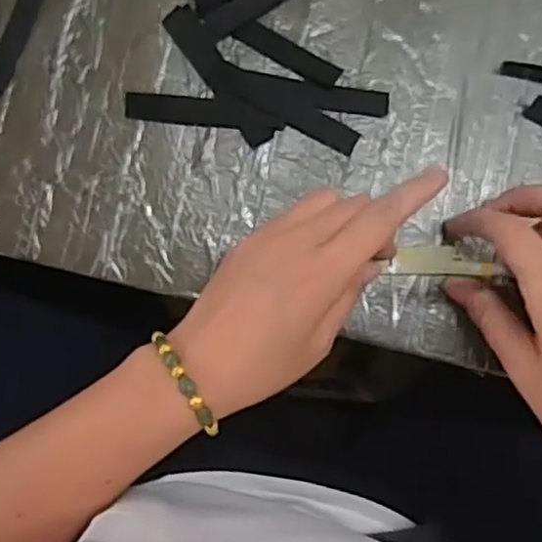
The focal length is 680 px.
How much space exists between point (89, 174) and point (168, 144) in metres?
0.05

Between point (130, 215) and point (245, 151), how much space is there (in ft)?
0.25

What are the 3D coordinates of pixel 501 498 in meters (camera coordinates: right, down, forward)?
(0.138, 0.138, 0.447)

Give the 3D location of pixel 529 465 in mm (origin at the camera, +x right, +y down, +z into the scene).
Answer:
(157, 118, 452)

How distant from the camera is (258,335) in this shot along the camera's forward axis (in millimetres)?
322

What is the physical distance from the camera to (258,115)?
0.39 meters

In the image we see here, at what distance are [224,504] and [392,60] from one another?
259 millimetres

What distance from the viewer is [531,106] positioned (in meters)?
0.40

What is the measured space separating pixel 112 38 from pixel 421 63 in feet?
0.59

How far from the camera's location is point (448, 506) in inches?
17.46

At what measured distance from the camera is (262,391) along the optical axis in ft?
1.10

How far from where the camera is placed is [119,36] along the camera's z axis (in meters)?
0.39

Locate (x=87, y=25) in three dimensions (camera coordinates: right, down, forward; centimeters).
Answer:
(-10.9, -14.5, 38.7)

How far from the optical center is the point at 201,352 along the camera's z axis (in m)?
0.33

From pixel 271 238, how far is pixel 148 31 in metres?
0.15

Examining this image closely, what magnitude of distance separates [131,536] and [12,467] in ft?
0.31

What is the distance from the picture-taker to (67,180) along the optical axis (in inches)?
15.04

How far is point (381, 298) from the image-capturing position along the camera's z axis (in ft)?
1.27

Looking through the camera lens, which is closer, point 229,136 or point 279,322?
point 279,322

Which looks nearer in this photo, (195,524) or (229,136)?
(195,524)
